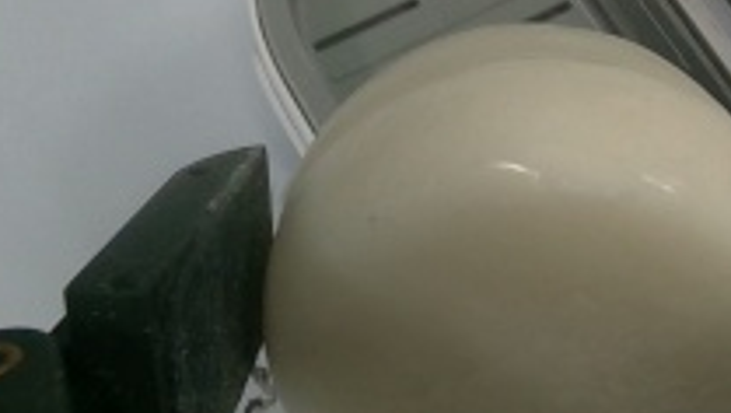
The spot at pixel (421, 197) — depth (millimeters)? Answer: 76 mm
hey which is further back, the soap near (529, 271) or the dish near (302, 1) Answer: the dish
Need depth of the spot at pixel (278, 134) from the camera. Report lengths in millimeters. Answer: 208 mm
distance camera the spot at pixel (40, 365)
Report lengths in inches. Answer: 2.7 in
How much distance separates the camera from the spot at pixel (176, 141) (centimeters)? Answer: 21.4 cm
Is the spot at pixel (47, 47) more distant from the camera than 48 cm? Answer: no
